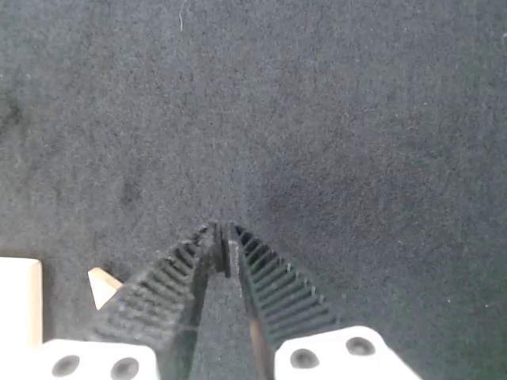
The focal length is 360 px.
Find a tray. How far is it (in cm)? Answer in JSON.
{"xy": [19, 301], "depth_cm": 14.7}
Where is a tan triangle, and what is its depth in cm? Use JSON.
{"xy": [102, 284], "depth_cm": 14.3}
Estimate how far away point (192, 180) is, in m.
0.147
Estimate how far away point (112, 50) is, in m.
0.143
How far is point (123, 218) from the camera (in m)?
0.149
